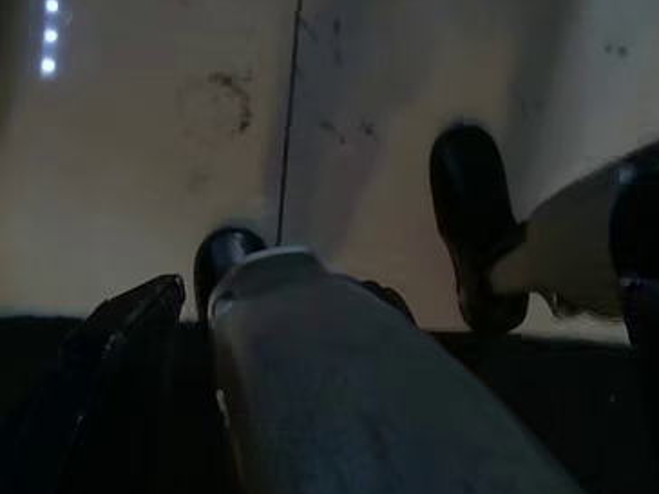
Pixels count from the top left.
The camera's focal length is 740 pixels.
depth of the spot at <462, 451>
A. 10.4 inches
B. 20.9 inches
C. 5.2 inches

C

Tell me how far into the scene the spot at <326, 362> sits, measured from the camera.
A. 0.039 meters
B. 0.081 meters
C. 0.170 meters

C

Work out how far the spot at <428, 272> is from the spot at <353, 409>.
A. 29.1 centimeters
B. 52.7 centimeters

B

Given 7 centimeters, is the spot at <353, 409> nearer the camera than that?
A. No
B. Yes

A

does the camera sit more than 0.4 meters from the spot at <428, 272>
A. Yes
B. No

A

